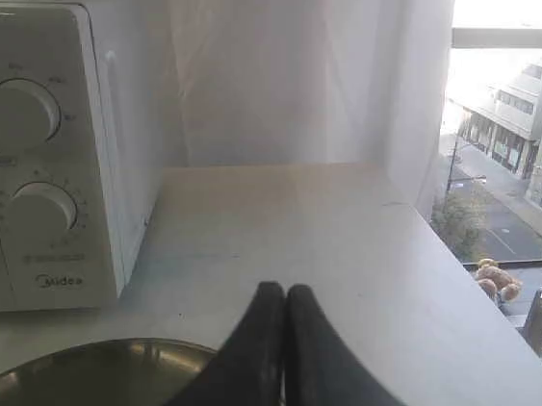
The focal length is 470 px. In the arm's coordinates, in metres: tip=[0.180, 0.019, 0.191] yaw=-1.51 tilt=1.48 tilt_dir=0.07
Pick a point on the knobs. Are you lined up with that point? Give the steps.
Knobs: pixel (17, 114)
Where the gripper would land, going straight down: below the picture
Offset right in the picture ≈ -0.182 m
Offset up in the picture ≈ 0.227 m
Picture right, in the arm's axes = (cos(yaw), sin(yaw)) = (cos(-1.51), sin(-1.51)) = (0.061, -0.998)
Picture up, in the arm's axes = (-sin(yaw), cos(yaw)) = (0.998, 0.061)
Move = offset right · picture right + offset up · picture up = -0.182 · (0.061, -0.998) + 0.227 · (0.998, 0.061) = (0.215, 0.195) m
Target = tip + move = (0.180, 0.019) + (0.215, 0.195) = (0.395, 0.214) m
Distance to move = √(0.215² + 0.195²) = 0.290 m
Lined up (within 0.02 m)? 0.290 ≥ 0.02, so no
